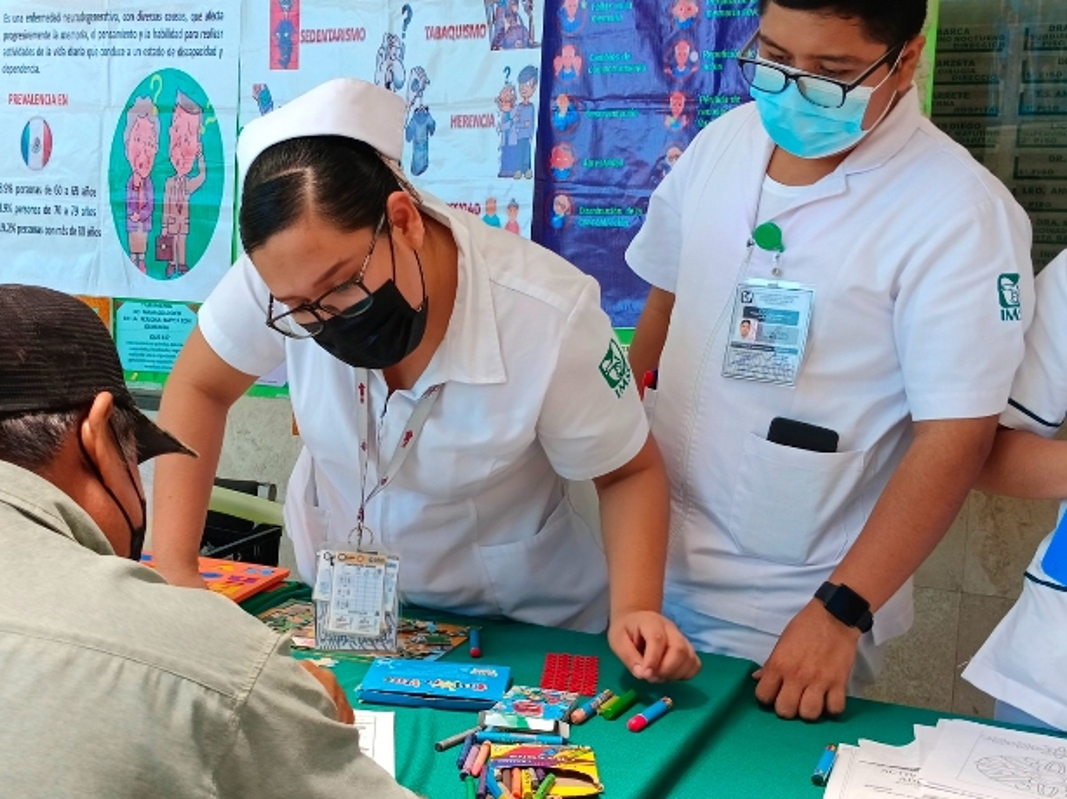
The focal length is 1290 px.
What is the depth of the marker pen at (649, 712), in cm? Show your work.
Edges: (628, 729), (672, 700)
Actual size across the view ≈ 6.2 cm
Size in pixels = √((672 − 628)² + (729 − 700)²) = 53 px
Distance = focal length × actual size ÷ size in pixels = 1290 × 6.2 ÷ 53 = 150.9 cm
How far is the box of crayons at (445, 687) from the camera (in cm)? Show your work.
Edges: (363, 679), (506, 689)
Actual size across the view ≈ 17.4 cm
Size in pixels = √((506 − 363)² + (689 − 679)²) = 143 px
Distance = focal length × actual size ÷ size in pixels = 1290 × 17.4 ÷ 143 = 157.0 cm
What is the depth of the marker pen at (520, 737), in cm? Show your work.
Edges: (474, 736), (566, 740)
Actual size across the view ≈ 10.1 cm
Size in pixels = √((566 − 474)² + (740 − 736)²) = 92 px
Distance = focal length × actual size ÷ size in pixels = 1290 × 10.1 ÷ 92 = 141.6 cm
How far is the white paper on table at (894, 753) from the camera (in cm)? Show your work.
Edges: (857, 742), (930, 747)
Actual size across the view ≈ 8.1 cm
Size in pixels = √((930 − 857)² + (747 − 742)²) = 73 px
Distance = focal length × actual size ÷ size in pixels = 1290 × 8.1 ÷ 73 = 143.1 cm
